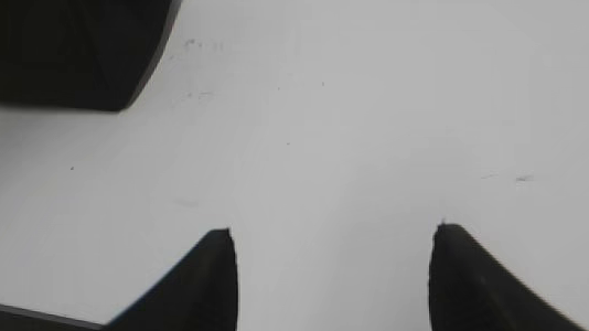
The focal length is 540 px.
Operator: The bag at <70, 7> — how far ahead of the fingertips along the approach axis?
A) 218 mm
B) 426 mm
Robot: A
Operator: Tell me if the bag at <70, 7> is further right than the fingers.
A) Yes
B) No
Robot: B
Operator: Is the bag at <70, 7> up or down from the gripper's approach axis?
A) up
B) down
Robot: A
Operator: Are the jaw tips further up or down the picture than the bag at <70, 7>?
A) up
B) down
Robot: B
